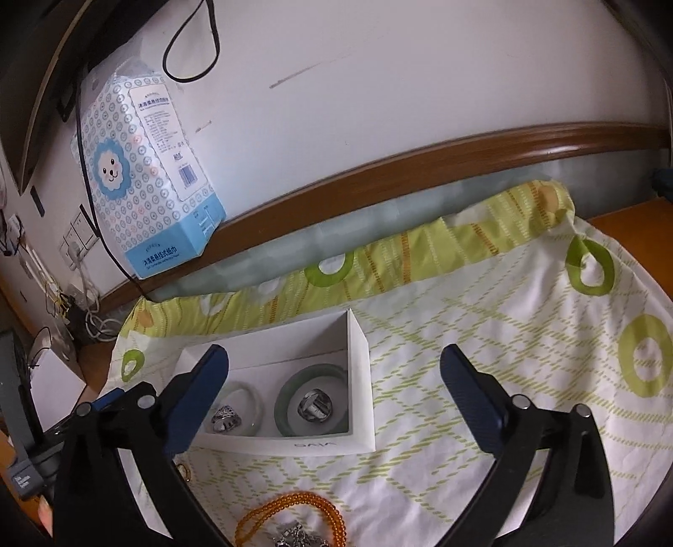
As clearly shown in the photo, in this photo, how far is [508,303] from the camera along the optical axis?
178mm

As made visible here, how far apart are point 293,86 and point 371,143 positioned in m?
0.109

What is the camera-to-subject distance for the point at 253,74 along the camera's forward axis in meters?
0.215

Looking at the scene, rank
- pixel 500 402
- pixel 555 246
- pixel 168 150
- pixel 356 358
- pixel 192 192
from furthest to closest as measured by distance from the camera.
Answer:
pixel 192 192
pixel 168 150
pixel 555 246
pixel 356 358
pixel 500 402

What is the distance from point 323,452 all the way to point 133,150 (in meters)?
0.328

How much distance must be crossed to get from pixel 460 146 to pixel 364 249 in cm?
16.0

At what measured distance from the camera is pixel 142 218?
0.243 m

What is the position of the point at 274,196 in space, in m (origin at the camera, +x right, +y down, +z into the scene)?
(-0.075, -0.099, 0.305)

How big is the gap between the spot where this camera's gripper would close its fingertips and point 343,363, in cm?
8.3

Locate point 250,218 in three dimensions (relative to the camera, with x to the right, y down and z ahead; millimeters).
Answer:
(-101, -68, 291)

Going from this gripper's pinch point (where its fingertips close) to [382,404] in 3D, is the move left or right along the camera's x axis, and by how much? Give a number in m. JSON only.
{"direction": "right", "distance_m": 0.033}

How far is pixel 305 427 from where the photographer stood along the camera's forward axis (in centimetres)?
16.9

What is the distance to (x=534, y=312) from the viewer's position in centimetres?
16.1

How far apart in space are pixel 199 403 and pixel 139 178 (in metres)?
0.265

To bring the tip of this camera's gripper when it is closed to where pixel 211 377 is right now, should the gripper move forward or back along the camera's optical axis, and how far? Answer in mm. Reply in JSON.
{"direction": "back", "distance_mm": 38}

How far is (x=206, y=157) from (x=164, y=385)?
0.303m

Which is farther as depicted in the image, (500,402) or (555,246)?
(555,246)

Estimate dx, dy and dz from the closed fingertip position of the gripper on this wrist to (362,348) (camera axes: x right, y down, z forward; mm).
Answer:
(20, 18, 60)

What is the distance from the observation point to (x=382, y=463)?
0.428 ft

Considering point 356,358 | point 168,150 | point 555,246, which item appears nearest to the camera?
point 356,358

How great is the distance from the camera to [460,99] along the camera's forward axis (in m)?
0.213

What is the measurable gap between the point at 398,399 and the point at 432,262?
0.469ft

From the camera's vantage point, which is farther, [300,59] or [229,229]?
[229,229]

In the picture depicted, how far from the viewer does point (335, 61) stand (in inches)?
8.06

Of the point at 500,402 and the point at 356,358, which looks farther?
the point at 356,358

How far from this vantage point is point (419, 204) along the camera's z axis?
0.973 ft

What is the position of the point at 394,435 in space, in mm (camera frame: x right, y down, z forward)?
(39, 104, 144)
